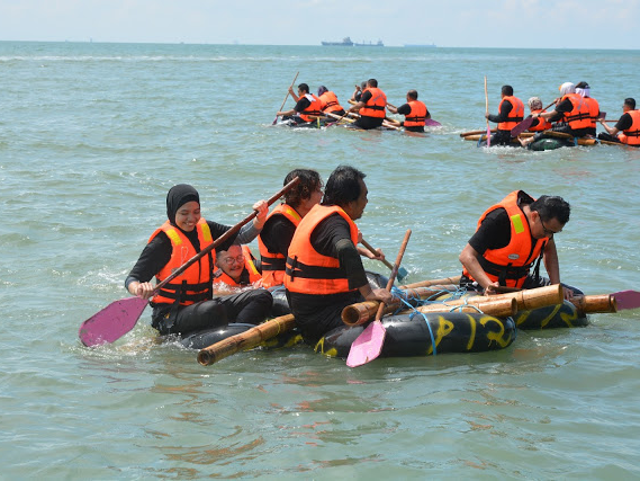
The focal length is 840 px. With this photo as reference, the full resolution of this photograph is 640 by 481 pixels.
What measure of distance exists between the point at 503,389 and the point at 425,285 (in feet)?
6.58

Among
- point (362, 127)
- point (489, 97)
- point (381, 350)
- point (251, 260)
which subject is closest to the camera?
point (381, 350)

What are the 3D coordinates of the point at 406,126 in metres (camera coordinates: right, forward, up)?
(2.12, 20.39, 2.78)

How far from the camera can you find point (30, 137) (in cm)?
1947

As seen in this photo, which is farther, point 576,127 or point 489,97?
point 489,97

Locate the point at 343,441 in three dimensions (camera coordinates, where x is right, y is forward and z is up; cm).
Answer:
(14, 493, -118)

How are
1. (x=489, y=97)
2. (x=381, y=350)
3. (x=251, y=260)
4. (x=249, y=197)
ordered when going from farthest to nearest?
(x=489, y=97)
(x=249, y=197)
(x=251, y=260)
(x=381, y=350)

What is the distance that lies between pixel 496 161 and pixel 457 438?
40.4ft

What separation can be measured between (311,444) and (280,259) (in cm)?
271

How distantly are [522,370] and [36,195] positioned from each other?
9.46m

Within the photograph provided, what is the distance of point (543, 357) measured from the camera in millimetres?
6431

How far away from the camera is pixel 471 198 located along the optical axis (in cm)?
1329

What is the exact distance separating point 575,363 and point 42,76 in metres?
41.9

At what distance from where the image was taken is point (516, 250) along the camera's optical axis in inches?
267

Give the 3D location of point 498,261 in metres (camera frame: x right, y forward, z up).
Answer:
(1.48, 6.89, -0.18)

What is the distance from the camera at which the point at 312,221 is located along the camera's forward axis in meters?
6.06

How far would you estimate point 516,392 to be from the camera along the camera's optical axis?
5.69 m

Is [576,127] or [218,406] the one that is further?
[576,127]

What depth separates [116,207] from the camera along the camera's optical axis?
1273 centimetres

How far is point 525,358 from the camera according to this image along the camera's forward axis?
6.40 m

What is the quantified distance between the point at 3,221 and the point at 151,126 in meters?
10.9

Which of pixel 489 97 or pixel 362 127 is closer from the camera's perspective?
pixel 362 127

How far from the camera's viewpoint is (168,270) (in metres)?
6.51
